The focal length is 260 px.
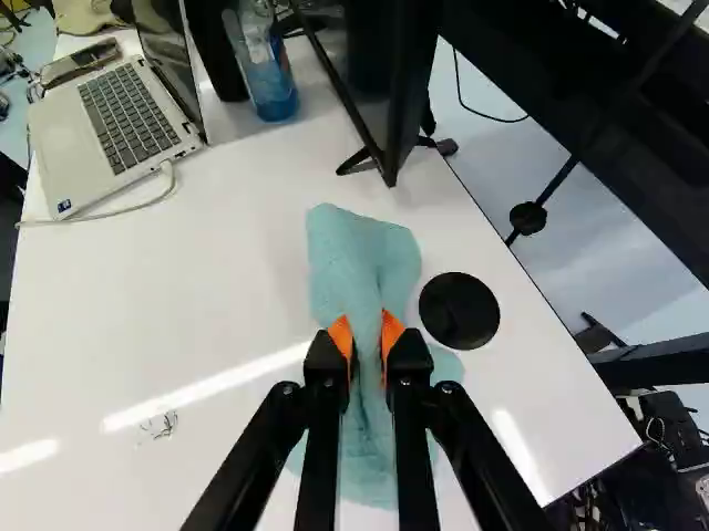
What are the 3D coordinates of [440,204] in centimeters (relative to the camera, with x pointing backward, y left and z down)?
(-35.6, -10.1, -9.6)

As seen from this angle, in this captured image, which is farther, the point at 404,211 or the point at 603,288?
the point at 603,288

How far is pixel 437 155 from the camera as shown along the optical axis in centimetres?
39.1

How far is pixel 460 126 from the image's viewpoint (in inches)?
59.87

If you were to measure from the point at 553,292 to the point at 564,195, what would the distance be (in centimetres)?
55.3

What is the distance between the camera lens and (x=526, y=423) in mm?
252

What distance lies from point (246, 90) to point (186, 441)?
502 mm

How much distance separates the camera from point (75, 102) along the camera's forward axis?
1.435ft

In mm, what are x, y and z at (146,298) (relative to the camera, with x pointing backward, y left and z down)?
(-305, 254, 26)

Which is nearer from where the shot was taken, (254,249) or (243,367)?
(243,367)

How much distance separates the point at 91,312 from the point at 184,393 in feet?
0.51

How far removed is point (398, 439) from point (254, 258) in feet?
0.93

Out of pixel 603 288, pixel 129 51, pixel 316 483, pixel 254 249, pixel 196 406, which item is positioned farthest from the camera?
pixel 603 288

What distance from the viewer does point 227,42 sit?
0.37 m

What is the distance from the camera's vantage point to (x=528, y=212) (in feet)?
1.20

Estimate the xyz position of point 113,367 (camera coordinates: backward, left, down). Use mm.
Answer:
(-274, 266, 98)

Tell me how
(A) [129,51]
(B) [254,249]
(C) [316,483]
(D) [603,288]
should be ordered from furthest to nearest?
(D) [603,288]
(A) [129,51]
(B) [254,249]
(C) [316,483]

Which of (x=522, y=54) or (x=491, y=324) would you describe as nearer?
(x=491, y=324)

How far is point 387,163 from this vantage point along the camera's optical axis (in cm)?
29.0

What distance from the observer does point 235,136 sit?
41.2cm

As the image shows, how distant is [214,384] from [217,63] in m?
0.45

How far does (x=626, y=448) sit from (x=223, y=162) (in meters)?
0.59

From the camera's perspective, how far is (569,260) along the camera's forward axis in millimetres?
1190
